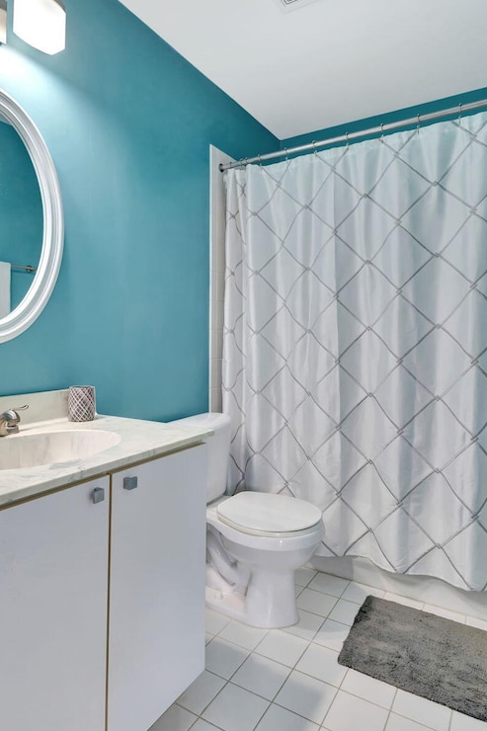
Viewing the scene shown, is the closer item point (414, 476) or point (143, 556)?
point (143, 556)

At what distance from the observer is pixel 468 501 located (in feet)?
5.77

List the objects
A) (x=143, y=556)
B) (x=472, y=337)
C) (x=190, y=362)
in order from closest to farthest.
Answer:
(x=143, y=556), (x=472, y=337), (x=190, y=362)

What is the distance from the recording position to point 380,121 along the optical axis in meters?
2.36

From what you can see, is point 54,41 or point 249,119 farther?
point 249,119

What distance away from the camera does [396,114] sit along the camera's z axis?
2308mm

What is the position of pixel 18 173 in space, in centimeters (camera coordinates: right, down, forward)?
(-66, -57, 129)

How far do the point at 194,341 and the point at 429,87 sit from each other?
5.52ft

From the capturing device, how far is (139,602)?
109cm

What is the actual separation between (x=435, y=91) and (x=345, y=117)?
1.52ft

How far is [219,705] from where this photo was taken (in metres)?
1.38

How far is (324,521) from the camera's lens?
6.74 ft

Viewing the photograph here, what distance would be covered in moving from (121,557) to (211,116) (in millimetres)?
1967

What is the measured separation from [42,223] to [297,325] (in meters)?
1.14

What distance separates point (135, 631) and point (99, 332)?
3.05 ft

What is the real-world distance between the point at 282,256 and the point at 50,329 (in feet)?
3.65

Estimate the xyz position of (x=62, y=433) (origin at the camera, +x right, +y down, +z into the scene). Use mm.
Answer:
(-511, 188, 1282)

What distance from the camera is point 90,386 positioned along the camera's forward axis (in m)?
1.46

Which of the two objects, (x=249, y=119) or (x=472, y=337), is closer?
(x=472, y=337)

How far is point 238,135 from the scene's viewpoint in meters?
2.32

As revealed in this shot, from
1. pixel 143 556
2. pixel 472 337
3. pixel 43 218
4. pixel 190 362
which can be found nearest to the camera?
pixel 143 556

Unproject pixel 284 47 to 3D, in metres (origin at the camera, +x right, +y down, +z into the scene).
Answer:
(0.17, -1.35, 1.82)

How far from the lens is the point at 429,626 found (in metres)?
1.76
